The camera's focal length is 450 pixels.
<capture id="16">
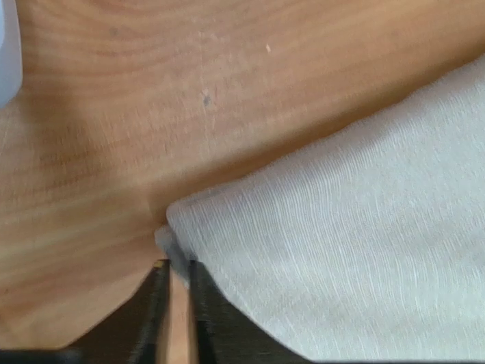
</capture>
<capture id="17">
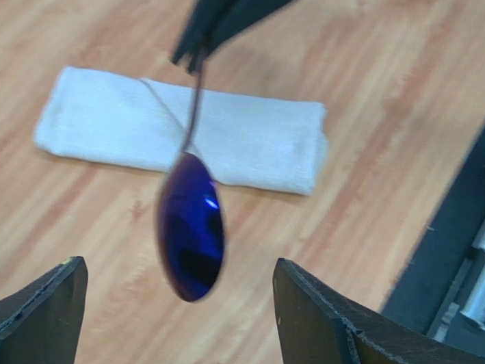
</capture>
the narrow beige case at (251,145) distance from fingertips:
0.243 m.
